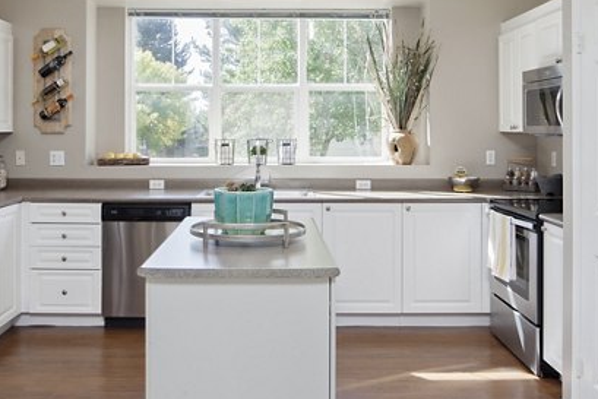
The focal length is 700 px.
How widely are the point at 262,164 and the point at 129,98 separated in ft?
3.92

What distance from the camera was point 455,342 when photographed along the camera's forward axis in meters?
4.44

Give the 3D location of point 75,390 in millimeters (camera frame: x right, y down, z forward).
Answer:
(-1126, 963, 3481)

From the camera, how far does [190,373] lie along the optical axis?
2.15 meters

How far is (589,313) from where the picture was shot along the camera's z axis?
298cm

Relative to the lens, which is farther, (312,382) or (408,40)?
(408,40)

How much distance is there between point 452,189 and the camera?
5.13 metres

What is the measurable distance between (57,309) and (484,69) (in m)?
3.48

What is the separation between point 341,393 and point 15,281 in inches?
91.7

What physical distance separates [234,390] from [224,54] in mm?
3734

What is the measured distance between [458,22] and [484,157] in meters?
1.01

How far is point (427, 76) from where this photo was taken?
5189mm

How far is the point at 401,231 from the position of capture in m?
4.69

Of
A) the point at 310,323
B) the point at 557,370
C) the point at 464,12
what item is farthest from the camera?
the point at 464,12

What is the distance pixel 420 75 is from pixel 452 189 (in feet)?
2.86

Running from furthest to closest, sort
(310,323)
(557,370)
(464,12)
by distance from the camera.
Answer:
(464,12) > (557,370) > (310,323)

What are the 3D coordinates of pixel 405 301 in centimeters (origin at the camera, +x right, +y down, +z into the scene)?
(72, 69, 474)

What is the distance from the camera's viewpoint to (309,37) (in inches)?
215

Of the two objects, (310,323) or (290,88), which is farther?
(290,88)

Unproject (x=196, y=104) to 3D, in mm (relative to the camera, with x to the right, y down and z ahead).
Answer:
(-809, -751, 5452)

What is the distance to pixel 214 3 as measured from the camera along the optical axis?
519cm

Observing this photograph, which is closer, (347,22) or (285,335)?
(285,335)

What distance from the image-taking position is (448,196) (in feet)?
15.5
